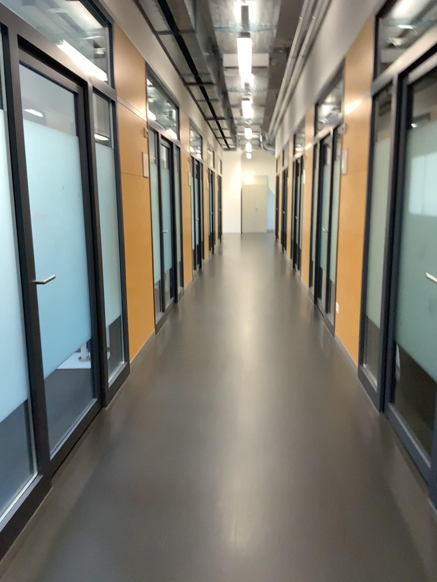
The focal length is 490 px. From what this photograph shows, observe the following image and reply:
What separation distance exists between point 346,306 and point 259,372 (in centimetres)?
92

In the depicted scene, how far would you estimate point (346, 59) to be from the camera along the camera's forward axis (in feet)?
14.0

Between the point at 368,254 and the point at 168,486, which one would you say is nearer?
the point at 168,486

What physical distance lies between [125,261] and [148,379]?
0.94 meters

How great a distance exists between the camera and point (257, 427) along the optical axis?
2.97 metres

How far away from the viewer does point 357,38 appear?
402 cm

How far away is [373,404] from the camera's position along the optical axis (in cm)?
330

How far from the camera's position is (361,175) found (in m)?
3.74

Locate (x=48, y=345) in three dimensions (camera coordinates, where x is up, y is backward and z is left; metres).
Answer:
(-0.28, -2.40, 0.85)

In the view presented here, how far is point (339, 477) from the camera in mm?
2443

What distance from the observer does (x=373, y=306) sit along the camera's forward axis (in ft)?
11.7

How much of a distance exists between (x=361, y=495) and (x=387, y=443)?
0.58 m

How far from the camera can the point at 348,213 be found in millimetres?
4125

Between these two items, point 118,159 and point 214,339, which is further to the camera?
point 214,339

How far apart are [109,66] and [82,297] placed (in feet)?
5.51

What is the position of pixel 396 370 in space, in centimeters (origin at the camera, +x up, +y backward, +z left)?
(-61, -366, -133)

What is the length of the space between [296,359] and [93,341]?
184cm

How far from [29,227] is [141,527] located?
1.39 metres

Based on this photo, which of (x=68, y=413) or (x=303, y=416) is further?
(x=303, y=416)

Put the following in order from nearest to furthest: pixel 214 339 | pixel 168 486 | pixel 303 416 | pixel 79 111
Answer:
1. pixel 168 486
2. pixel 79 111
3. pixel 303 416
4. pixel 214 339

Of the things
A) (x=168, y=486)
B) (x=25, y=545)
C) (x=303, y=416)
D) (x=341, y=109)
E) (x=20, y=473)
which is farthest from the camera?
(x=341, y=109)

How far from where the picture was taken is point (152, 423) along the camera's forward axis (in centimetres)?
305

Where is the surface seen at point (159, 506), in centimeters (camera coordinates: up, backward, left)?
(-99, -221, 27)
